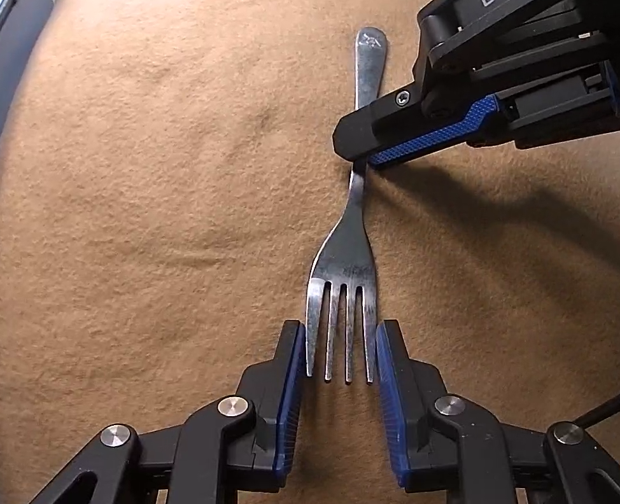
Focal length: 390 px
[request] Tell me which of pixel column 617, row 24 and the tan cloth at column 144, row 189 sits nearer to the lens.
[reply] pixel column 617, row 24
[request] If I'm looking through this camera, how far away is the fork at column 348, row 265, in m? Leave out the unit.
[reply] 0.141
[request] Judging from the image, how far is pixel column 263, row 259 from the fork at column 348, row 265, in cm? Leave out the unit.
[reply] 3.1
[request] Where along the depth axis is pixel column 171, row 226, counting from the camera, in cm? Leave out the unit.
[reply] 13.8
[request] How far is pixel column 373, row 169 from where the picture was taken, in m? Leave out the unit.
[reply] 0.156
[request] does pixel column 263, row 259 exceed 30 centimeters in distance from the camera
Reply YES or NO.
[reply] NO.
